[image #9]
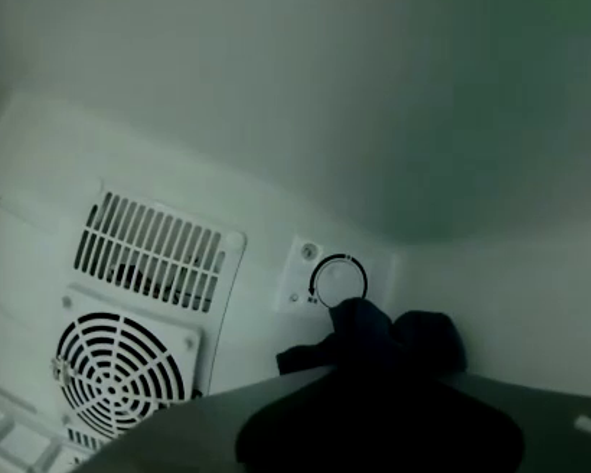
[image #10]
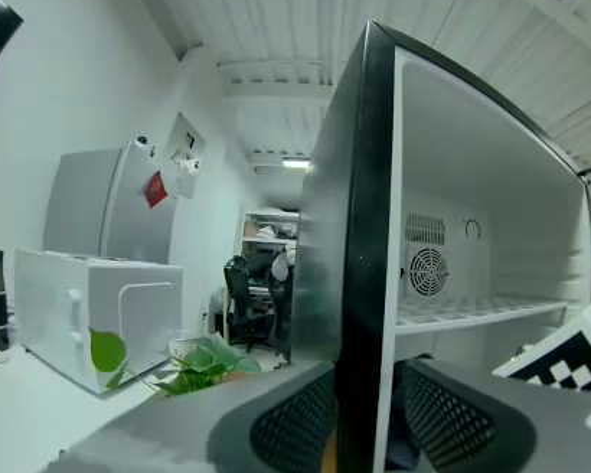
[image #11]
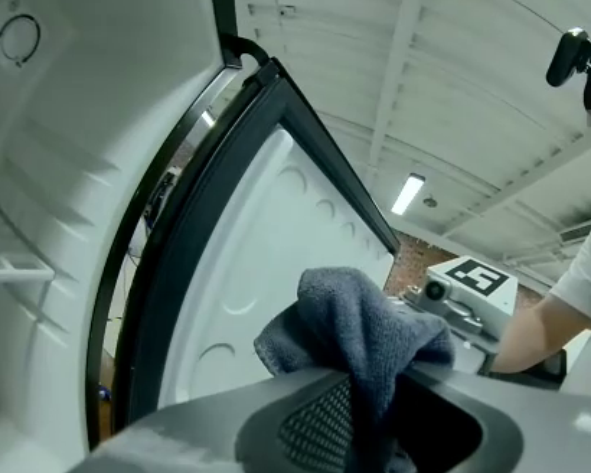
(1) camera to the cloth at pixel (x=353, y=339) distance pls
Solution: Somewhere near 8.9 centimeters.
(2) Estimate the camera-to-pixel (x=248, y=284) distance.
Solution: Approximately 21.1 centimeters.
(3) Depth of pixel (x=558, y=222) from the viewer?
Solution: Around 137.4 centimeters.
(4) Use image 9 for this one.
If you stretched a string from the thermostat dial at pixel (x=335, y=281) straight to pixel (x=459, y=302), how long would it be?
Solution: I get 8.4 centimeters.
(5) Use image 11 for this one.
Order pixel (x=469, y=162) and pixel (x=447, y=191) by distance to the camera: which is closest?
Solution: Pixel (x=469, y=162), by the look of it.
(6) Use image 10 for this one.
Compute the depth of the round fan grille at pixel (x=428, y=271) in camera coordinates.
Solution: Estimated at 30.6 centimeters.
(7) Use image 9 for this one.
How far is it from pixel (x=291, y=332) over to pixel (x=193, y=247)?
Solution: Approximately 7.9 centimeters.
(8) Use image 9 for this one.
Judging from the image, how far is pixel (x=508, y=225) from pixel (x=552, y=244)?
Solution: About 2.6 centimeters, straight-line.
